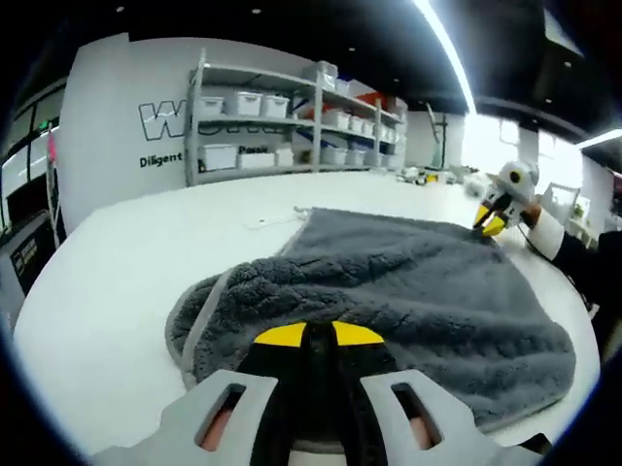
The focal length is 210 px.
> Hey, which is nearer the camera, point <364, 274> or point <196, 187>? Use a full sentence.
Comparing point <364, 274> and point <196, 187>, the smaller distance from the camera belongs to point <364, 274>.
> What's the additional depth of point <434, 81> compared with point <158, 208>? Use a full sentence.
How much farther point <434, 81> is than point <158, 208> from the camera: 2.47 m.
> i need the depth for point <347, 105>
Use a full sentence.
Looking through the camera, point <347, 105> is about 3.08 m away.
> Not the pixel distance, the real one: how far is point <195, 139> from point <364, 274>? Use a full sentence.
In the real scene, point <195, 139> and point <364, 274> are separated by 1.94 m, point to point.
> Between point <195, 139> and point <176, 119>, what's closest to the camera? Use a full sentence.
Of point <195, 139> and point <176, 119>, the camera is closer to point <195, 139>.
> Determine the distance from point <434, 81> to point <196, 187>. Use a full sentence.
The estimated distance from point <196, 187> to point <434, 81> is 4.81 m.
